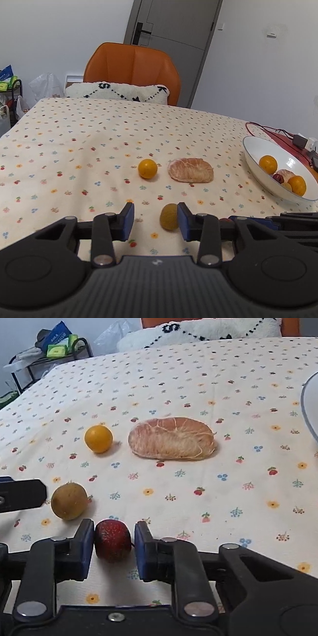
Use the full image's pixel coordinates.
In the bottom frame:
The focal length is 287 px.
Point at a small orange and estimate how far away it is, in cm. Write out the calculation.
Pixel: (99, 438)
Edges: (92, 426), (105, 452)
Size in the image = √((105 - 92)² + (452 - 426)²) = 29 px
Real size ≈ 2.6 cm
Distance = focal length · real size / size in the image = 287 · 2.6 / 29 = 25.7 cm
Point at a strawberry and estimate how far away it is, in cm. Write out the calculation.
Pixel: (112, 537)
Edges: (113, 519), (113, 563)
Size in the image = 563 - 519 = 44 px
Real size ≈ 2.1 cm
Distance = focal length · real size / size in the image = 287 · 2.1 / 44 = 13.7 cm
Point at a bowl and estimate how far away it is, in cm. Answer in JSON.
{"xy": [317, 432], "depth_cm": 14.9}
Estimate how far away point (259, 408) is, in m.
0.246
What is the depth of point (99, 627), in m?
0.052
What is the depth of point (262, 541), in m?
0.143
